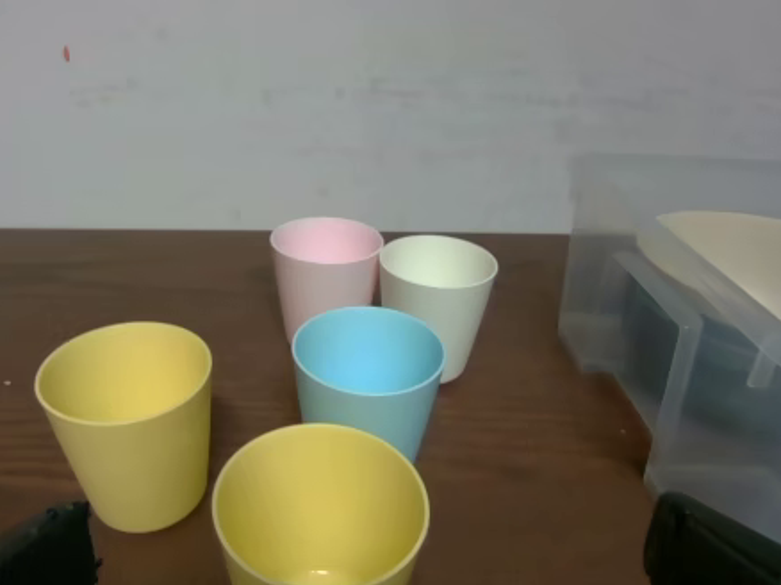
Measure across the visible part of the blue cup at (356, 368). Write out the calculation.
Real size ≈ 7.3 cm
Endpoints: (292, 346), (434, 395)
Size in the image = √((434 − 292)² + (395 − 346)²) = 150 px
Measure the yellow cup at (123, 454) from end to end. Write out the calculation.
Real size ≈ 10.0 cm
Endpoints: (123, 323), (123, 530)
Size in the image = 530 − 323 = 207 px
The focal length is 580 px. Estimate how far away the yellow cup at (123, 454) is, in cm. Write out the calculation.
Depth = focal length × real size / size in the image = 580 × 10.0 / 207 = 28.0 cm
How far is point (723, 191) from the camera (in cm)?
41.3
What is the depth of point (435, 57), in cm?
51.7
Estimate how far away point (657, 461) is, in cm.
31.6
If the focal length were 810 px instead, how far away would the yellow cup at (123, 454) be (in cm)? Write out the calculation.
Depth = focal length × real size / size in the image = 810 × 10.0 / 207 = 39.1 cm
